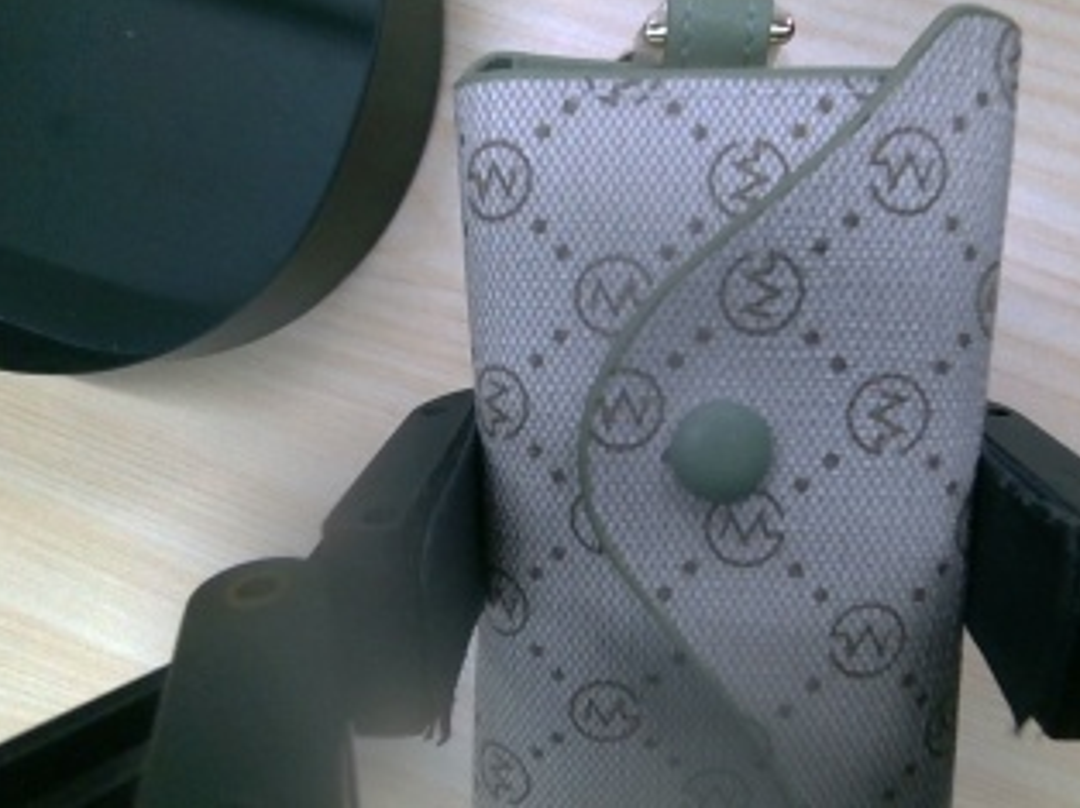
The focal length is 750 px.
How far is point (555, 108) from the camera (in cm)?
7.1
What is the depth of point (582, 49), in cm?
15.9
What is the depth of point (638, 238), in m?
0.072
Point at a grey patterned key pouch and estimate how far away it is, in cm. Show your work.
Pixel: (734, 214)
Opposite edges: (479, 400), (981, 400)
Size in the image = 981 - 479 = 502 px
Real size ≈ 5.2 cm
Distance from the camera = focal length · real size / size in the image = 750 · 5.2 / 502 = 7.8 cm
